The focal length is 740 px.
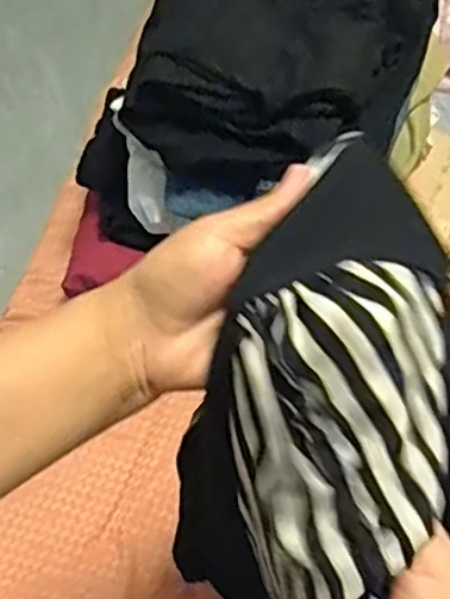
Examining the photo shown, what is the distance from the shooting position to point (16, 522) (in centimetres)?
83.9

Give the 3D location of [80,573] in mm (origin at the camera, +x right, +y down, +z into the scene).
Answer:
(-165, 312, 806)

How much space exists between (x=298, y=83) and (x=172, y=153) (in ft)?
0.468

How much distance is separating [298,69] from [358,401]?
19.92 inches

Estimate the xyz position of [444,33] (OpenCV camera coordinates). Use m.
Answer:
(0.315, -0.374, 1.149)

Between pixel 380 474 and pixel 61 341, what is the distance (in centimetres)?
15.8

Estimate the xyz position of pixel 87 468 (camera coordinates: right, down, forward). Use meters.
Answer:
(-0.167, 0.206, 0.876)

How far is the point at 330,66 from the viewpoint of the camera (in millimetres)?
753

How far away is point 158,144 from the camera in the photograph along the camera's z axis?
0.787 m

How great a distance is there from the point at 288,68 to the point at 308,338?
1.610ft

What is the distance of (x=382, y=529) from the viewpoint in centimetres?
30.6

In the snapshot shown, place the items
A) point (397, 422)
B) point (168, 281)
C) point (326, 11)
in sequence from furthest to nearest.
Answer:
point (326, 11) > point (168, 281) > point (397, 422)

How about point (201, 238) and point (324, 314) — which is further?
point (201, 238)

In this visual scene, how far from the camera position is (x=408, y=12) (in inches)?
31.63

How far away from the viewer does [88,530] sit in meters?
0.840

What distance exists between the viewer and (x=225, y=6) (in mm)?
797

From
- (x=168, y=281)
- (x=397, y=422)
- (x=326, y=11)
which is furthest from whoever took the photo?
(x=326, y=11)

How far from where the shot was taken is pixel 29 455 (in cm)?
34.5

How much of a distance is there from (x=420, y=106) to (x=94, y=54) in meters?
1.274

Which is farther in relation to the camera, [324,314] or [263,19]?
[263,19]

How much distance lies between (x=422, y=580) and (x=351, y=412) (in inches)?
3.26

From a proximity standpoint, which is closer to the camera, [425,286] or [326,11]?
[425,286]

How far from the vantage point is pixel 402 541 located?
0.307 metres
